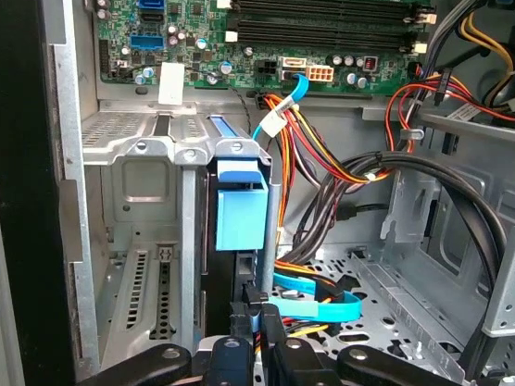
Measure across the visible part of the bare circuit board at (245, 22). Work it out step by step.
Real size ≈ 23.6 cm
Endpoints: (96, 22), (431, 22)
Apparent size = 431 - 96 = 335 px
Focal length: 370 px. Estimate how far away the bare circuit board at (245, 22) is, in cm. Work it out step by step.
Distance = focal length * real size / apparent size = 370 * 23.6 / 335 = 26.1 cm
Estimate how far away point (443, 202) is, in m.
0.328
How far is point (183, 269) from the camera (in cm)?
15.8
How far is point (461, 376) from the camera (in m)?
0.200
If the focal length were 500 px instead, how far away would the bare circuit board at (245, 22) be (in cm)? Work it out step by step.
Distance = focal length * real size / apparent size = 500 * 23.6 / 335 = 35.2 cm
